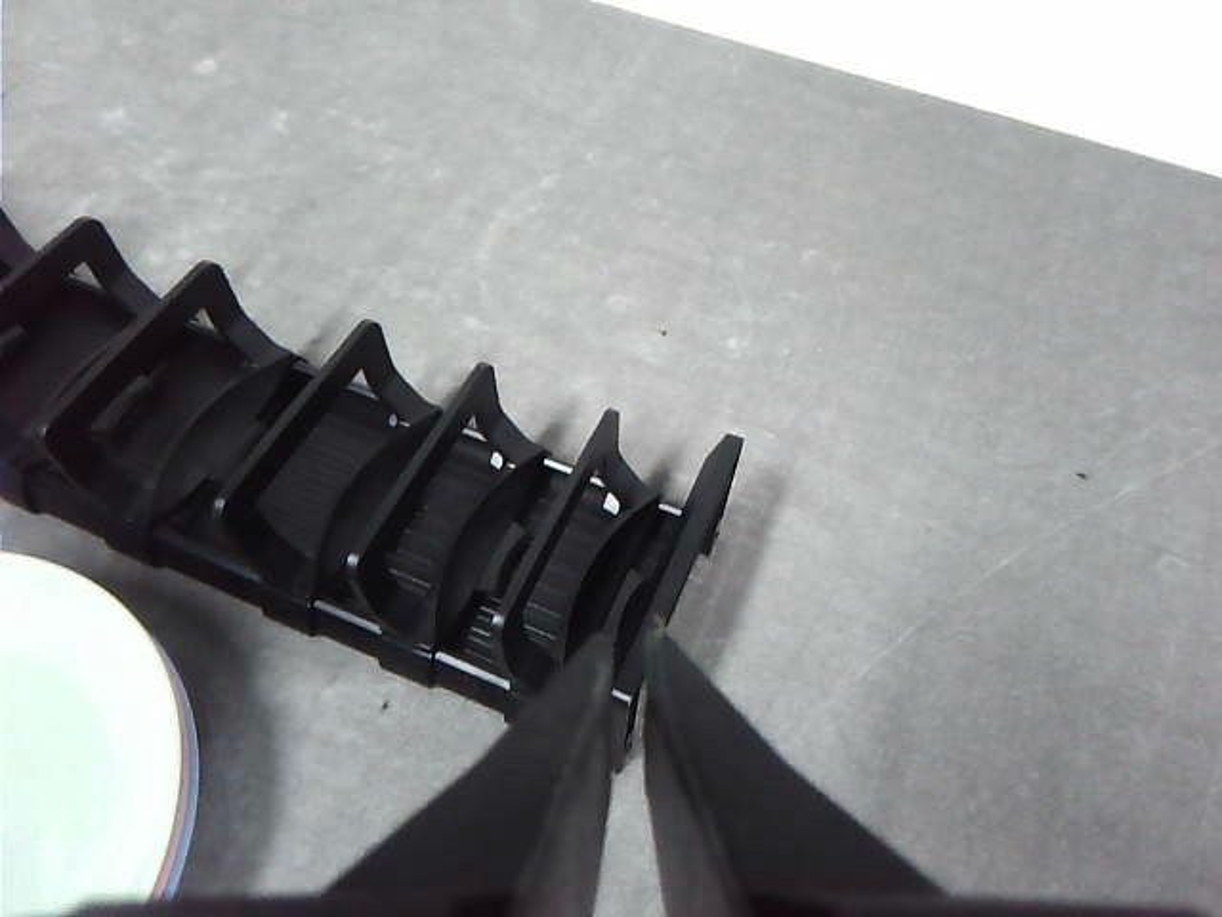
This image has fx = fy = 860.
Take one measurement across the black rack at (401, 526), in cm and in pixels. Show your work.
Physical size ~ 12.8 cm
Edge pixels: (276, 617), (374, 325)
Apparent size = sqrt((374 - 276)**2 + (617 - 325)**2) = 308 px
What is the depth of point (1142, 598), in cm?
39.7
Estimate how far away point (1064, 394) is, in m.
0.463
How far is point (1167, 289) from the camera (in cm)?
51.4
